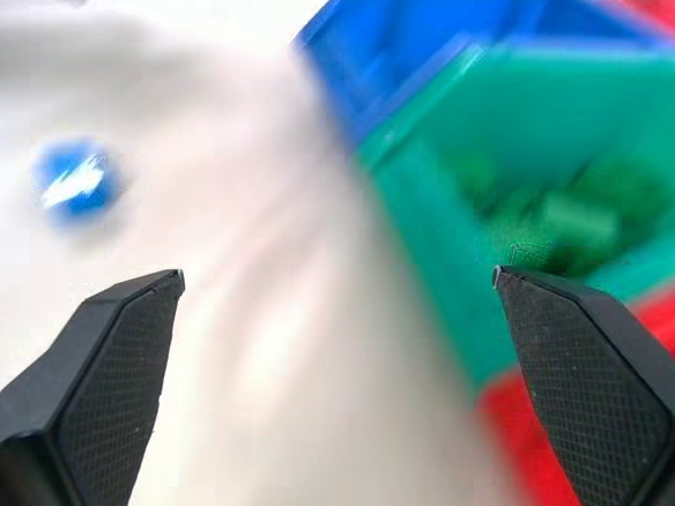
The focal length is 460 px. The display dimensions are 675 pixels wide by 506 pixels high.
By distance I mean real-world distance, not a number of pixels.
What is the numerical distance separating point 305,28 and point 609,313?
0.25m

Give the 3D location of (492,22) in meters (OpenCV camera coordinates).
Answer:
(0.104, -0.154, 0.304)

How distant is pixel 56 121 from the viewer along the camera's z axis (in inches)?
9.82

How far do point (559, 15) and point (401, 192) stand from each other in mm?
199

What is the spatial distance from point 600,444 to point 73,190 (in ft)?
0.72

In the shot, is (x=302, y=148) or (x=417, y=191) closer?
(x=417, y=191)

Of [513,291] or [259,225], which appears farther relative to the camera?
[259,225]

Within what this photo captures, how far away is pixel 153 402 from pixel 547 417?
2.81 inches

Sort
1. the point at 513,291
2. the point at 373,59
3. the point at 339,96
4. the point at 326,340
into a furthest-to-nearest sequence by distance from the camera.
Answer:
the point at 373,59
the point at 339,96
the point at 326,340
the point at 513,291

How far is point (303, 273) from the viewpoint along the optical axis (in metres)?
0.21

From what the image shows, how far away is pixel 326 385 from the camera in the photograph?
171 mm

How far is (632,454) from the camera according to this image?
0.207ft

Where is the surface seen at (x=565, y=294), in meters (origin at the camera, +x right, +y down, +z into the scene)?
(0.039, 0.007, 0.080)

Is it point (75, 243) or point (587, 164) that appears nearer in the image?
point (75, 243)

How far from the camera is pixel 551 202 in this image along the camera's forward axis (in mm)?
206

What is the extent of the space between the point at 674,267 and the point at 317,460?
0.395ft

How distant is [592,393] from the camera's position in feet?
0.23

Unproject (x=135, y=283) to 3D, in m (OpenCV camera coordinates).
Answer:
(-0.038, 0.006, 0.084)

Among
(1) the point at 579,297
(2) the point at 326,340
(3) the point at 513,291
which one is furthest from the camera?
(2) the point at 326,340

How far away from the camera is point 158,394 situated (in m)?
0.09

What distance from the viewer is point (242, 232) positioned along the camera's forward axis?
0.714 ft

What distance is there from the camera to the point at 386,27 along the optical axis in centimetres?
28.3

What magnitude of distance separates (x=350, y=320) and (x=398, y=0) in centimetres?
20.1
